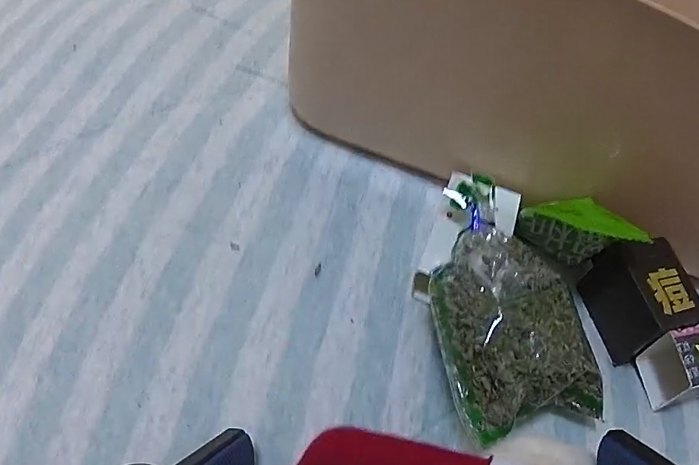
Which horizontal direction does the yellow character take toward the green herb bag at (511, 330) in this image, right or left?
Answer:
left
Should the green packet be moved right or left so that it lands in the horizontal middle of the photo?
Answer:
left
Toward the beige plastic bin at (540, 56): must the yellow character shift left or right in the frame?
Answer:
left
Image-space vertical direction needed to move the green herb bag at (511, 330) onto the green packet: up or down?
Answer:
up
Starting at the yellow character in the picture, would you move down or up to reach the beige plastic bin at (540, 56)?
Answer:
up
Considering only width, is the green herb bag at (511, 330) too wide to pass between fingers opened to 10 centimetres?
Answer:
nope
